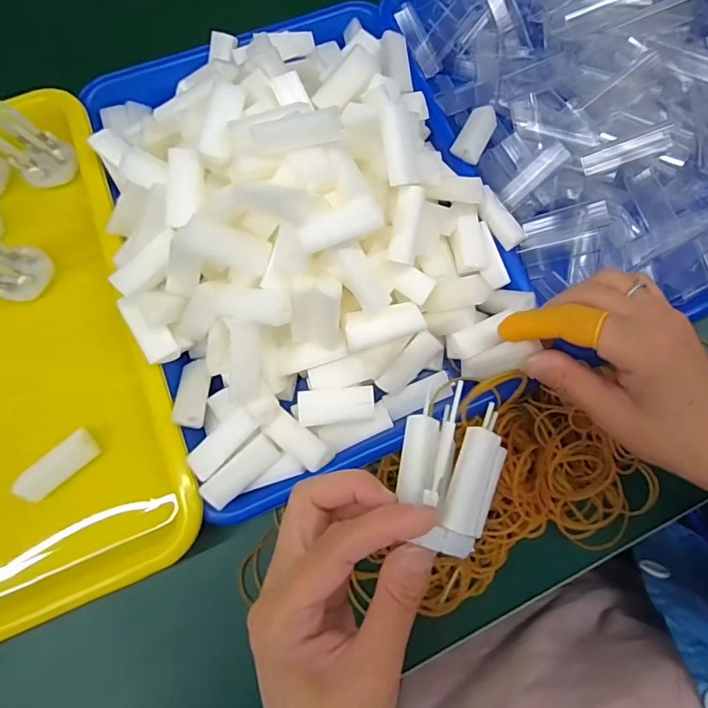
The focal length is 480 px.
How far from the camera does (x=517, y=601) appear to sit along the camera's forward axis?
0.324m

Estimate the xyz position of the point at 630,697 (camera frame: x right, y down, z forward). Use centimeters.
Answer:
(13.6, 16.3, 23.9)

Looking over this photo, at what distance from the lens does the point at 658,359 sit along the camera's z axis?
0.212 meters

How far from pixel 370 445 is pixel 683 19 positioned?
1.166 ft

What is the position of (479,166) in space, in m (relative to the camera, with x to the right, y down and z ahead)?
(0.093, -0.139, 0.328)

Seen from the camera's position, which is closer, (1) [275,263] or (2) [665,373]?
(2) [665,373]

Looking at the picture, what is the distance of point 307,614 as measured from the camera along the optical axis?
213 mm

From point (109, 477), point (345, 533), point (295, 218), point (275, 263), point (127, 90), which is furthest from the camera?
point (109, 477)

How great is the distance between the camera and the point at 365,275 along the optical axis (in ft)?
0.910

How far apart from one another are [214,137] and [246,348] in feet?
0.393

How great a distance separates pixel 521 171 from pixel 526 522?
22.8cm

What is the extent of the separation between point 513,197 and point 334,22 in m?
0.206

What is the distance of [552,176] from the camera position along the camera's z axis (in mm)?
297

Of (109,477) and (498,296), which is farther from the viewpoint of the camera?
(109,477)

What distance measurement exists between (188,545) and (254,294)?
147mm

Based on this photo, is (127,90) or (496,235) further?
(127,90)

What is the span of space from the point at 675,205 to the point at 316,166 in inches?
9.76

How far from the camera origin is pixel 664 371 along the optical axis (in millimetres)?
212

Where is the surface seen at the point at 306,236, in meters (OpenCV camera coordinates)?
(-0.023, -0.064, 0.254)

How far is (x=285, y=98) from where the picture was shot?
286 mm

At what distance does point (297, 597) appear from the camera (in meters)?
0.213

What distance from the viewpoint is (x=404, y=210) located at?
0.887 feet

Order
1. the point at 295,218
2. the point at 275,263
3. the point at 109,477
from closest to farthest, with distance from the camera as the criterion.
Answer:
the point at 295,218 → the point at 275,263 → the point at 109,477
